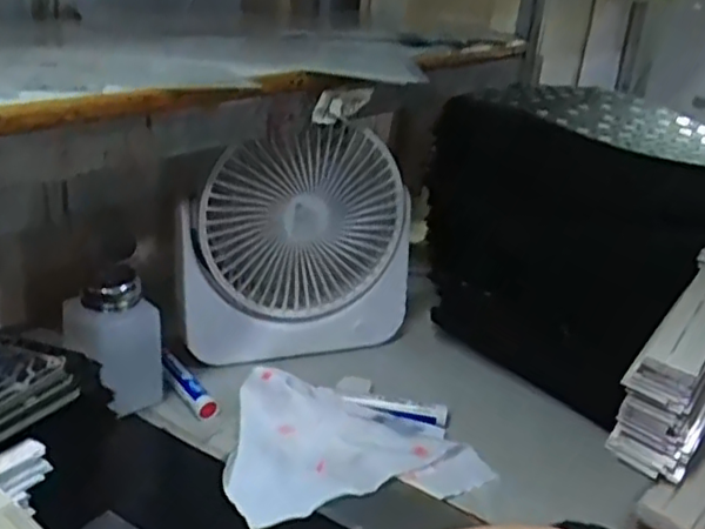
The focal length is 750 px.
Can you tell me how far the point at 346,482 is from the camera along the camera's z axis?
501mm

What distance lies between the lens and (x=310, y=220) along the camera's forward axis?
0.592m

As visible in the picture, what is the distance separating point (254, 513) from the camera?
0.458 metres

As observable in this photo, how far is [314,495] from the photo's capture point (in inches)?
19.20

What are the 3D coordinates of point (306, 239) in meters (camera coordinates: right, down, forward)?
(-0.037, -0.020, 0.600)

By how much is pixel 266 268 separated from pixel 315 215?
6.0 cm

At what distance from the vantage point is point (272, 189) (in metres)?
0.567

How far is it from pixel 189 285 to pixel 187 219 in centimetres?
5.5

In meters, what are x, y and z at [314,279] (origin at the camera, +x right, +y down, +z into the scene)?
(-0.031, 0.012, 0.616)

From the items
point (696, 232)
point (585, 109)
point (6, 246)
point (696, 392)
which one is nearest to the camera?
point (696, 392)

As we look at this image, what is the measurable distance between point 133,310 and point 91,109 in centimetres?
22.8

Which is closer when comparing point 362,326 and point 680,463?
point 680,463

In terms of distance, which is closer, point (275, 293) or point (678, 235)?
point (678, 235)

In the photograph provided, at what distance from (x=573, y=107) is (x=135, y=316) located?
0.367 meters

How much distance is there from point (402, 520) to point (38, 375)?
9.36 inches

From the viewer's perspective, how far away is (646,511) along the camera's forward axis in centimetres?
40.9

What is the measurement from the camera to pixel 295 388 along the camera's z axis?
1.750ft

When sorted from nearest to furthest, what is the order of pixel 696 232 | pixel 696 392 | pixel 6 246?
pixel 696 392 → pixel 696 232 → pixel 6 246

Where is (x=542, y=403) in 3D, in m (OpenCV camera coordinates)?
(0.156, 0.115, 0.618)

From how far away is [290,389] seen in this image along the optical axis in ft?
1.736

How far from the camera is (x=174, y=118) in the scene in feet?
1.230

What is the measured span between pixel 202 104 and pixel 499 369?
388 mm

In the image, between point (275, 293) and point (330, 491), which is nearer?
point (330, 491)
